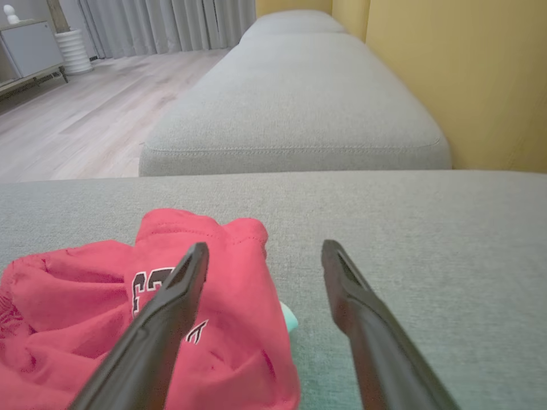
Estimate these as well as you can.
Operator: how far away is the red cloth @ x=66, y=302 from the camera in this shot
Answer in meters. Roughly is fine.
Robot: 0.15 m
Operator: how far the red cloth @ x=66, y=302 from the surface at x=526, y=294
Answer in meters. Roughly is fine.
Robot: 0.28 m
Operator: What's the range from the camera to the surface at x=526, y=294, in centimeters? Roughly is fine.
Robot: 18 cm
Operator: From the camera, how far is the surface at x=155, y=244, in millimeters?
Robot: 149 mm
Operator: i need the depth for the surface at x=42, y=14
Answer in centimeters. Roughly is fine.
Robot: 247 cm
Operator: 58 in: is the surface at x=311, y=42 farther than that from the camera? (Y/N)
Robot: N
